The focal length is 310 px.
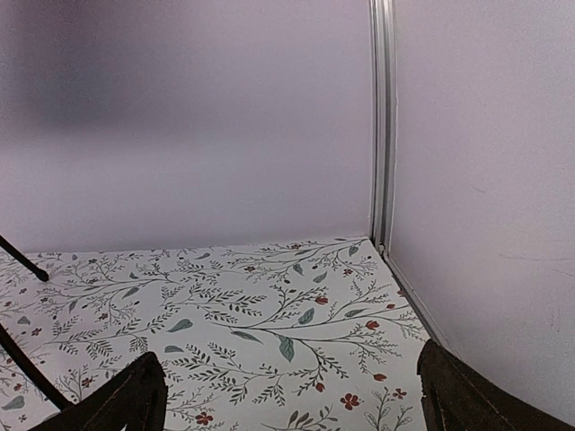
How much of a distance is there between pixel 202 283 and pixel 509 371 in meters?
0.390

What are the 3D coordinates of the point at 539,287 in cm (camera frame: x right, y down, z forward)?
(20.1, 6.0, 18.3)

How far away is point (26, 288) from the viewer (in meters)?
0.382

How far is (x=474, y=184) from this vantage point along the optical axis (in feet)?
0.904

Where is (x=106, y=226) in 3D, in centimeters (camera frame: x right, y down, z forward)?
(-34.0, 2.5, 50.2)

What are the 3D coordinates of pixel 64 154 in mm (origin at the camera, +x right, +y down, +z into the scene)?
(-408, -106, 447)

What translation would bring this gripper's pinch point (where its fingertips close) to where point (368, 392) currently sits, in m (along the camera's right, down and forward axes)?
(0.070, 0.107, 0.141)

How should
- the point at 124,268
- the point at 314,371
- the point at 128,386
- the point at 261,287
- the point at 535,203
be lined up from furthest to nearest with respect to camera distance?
the point at 124,268 > the point at 261,287 > the point at 314,371 > the point at 535,203 > the point at 128,386

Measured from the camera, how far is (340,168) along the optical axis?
0.503m

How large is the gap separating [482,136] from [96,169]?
1.867 feet

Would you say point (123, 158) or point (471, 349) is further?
point (123, 158)

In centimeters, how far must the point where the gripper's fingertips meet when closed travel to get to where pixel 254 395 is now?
18.7

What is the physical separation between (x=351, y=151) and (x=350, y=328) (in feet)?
0.960

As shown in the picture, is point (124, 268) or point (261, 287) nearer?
point (261, 287)

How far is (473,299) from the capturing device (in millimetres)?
280

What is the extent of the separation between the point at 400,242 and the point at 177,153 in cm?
39.6

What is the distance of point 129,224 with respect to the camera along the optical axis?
505 millimetres

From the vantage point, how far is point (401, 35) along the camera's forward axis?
0.390 m

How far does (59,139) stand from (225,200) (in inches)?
13.23

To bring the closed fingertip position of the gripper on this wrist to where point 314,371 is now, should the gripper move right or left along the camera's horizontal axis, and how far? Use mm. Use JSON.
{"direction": "right", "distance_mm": 23}

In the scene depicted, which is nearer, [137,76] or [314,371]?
[314,371]

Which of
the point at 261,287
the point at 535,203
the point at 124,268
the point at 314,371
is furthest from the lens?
the point at 124,268

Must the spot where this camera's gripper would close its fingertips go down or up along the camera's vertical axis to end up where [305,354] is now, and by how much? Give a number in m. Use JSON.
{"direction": "down", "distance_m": 0.090}

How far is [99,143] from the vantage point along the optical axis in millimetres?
448

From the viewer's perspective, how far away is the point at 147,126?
449 millimetres

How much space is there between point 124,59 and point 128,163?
17.7 cm

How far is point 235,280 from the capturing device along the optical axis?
0.418m
